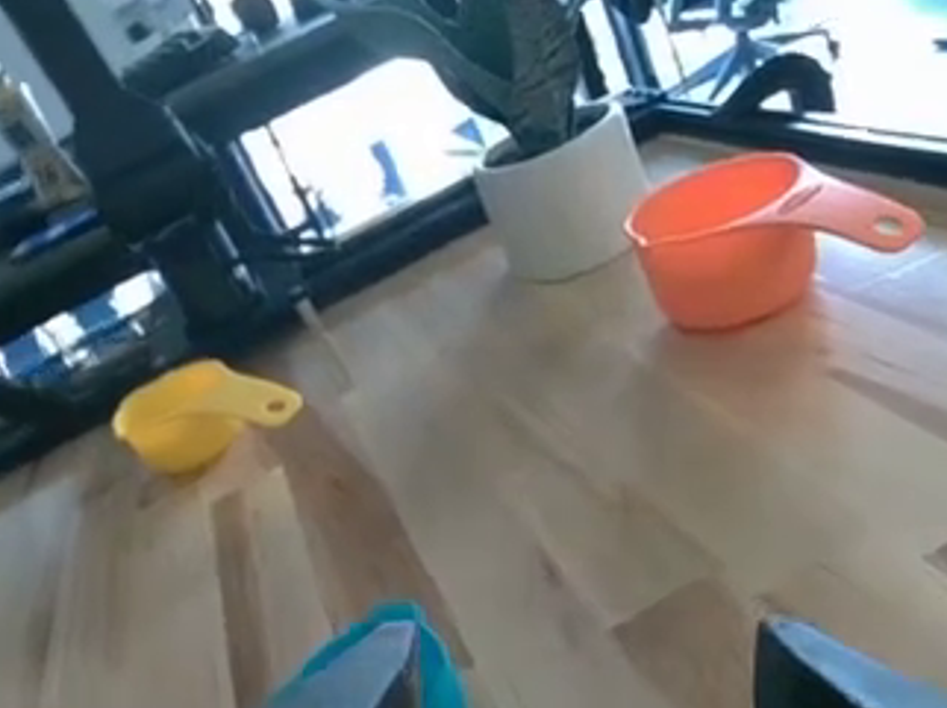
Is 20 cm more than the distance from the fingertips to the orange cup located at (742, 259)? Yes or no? no
